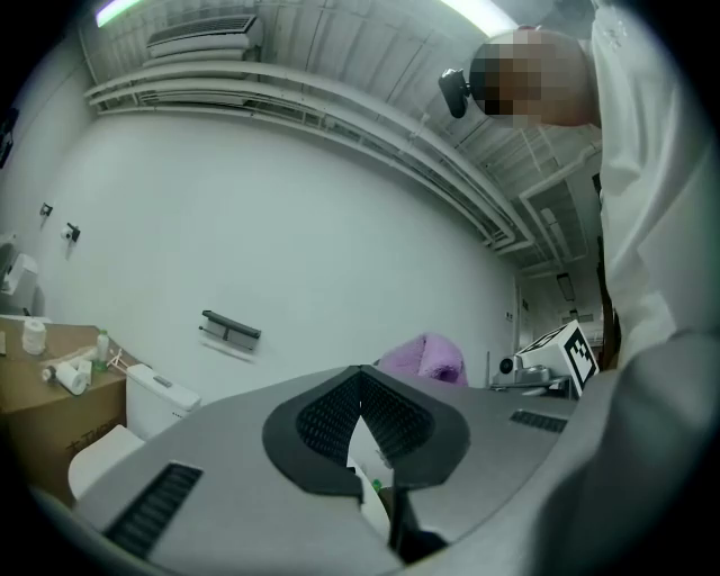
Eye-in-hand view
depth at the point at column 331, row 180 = 43.5 inches
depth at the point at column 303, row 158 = 41.7 inches
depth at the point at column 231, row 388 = 25.5 inches
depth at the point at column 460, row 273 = 56.3 inches
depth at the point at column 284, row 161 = 39.2 inches
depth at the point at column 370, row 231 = 44.7 inches
